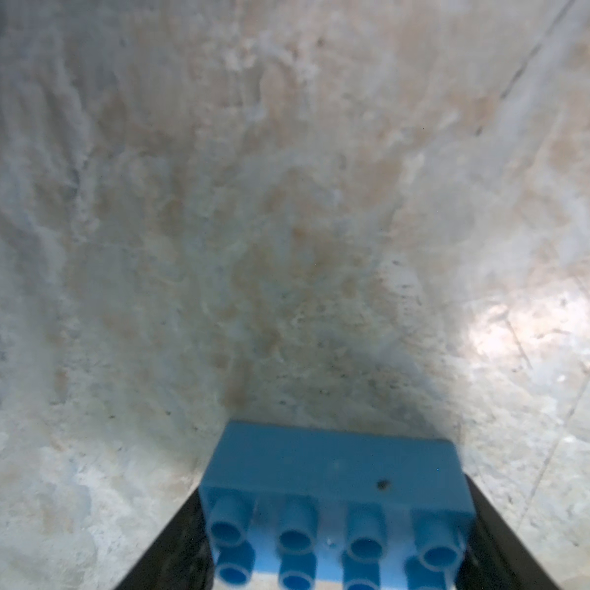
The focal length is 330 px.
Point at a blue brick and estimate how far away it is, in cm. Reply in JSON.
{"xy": [350, 509], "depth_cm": 7.6}
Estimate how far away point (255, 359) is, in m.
0.09
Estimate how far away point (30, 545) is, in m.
0.13
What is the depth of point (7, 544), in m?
0.13
